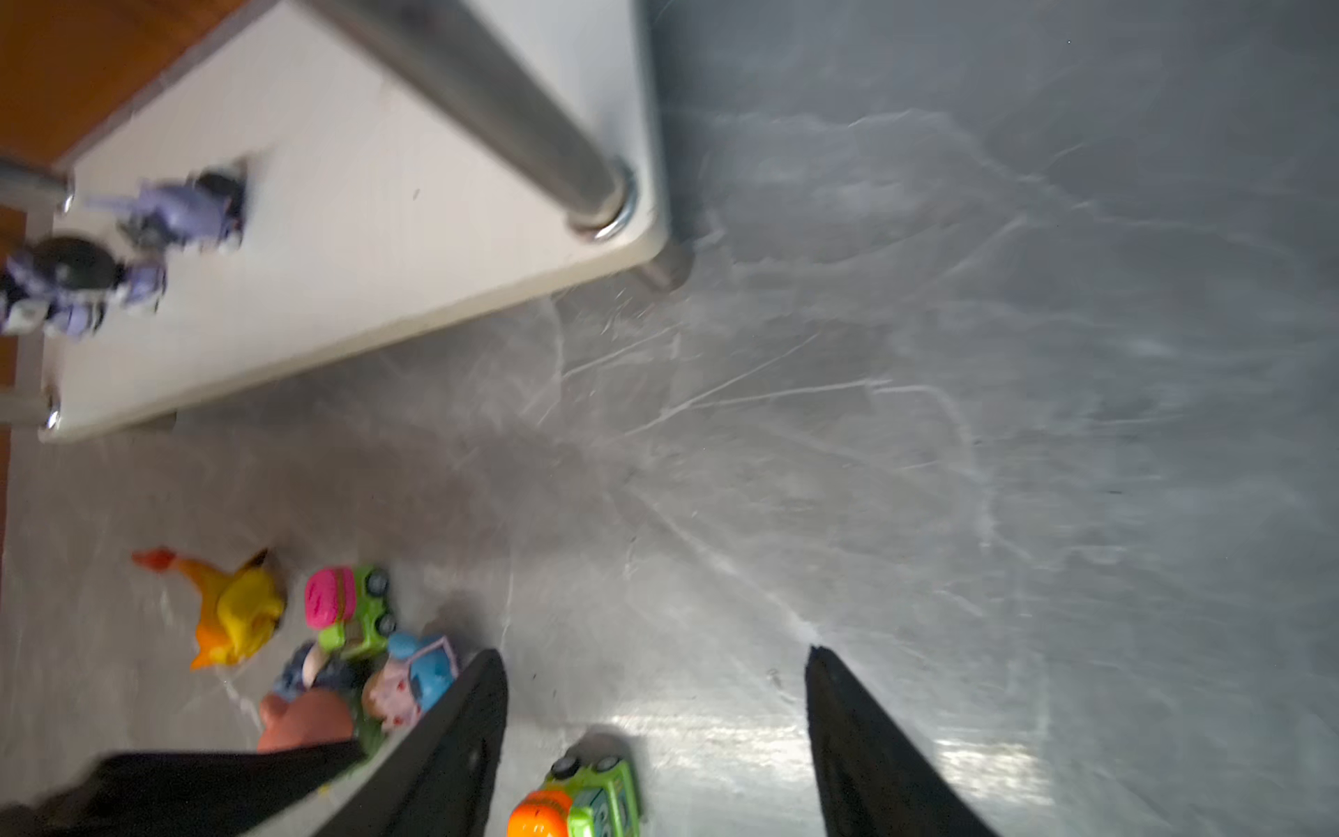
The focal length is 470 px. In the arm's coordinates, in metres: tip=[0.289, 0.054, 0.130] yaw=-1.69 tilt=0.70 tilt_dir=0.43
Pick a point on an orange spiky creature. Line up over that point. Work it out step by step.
Orange spiky creature: pixel (232, 609)
Going straight down, the gripper lands at: (759, 561)
Offset right in the image: about -0.312 m
Offset up in the image: about -0.042 m
Image right, in the arm's axes = (cos(yaw), sin(yaw)) = (cos(-1.69), sin(-1.69)) = (-0.119, -0.993)
Image up, in the arm's axes = (-sin(yaw), cos(yaw)) = (0.993, -0.119)
Move = offset right * image right + offset up * image up = -0.312 * (-0.119, -0.993) + (-0.042) * (0.993, -0.119) = (-0.005, 0.315) m
Goal = tip + move = (0.289, 0.054) + (-0.005, 0.315) = (0.284, 0.369) m
Length of the move = sqrt((-0.005)^2 + 0.315^2) = 0.315 m
Lined up already (within 0.02 m)? 0.315 >= 0.02, so no
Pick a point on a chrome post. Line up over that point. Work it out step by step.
Chrome post: pixel (492, 102)
Going straight down, the gripper lands at: (759, 561)
Offset right in the image: about -0.035 m
Offset up in the image: about 0.120 m
Image right, in the arm's axes = (cos(yaw), sin(yaw)) = (cos(-1.69), sin(-1.69)) = (-0.119, -0.993)
Image up, in the arm's axes = (-sin(yaw), cos(yaw)) = (0.993, -0.119)
Move = offset right * image right + offset up * image up = -0.035 * (-0.119, -0.993) + 0.120 * (0.993, -0.119) = (0.123, 0.020) m
Goal = tip + move = (0.289, 0.054) + (0.123, 0.020) = (0.412, 0.074) m
Length of the move = sqrt(0.123^2 + 0.020^2) = 0.125 m
Lined up already (within 0.02 m)? 0.125 >= 0.02, so no
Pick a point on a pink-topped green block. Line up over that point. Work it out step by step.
Pink-topped green block: pixel (347, 609)
Going straight down, the gripper lands at: (759, 561)
Offset right in the image: about -0.225 m
Offset up in the image: about -0.036 m
Image right, in the arm's axes = (cos(yaw), sin(yaw)) = (cos(-1.69), sin(-1.69)) = (-0.119, -0.993)
Image up, in the arm's axes = (-sin(yaw), cos(yaw)) = (0.993, -0.119)
Move = offset right * image right + offset up * image up = -0.225 * (-0.119, -0.993) + (-0.036) * (0.993, -0.119) = (-0.009, 0.228) m
Goal = tip + move = (0.289, 0.054) + (-0.009, 0.228) = (0.280, 0.282) m
Length of the move = sqrt((-0.009)^2 + 0.228^2) = 0.228 m
Lined up already (within 0.02 m)? 0.228 >= 0.02, so no
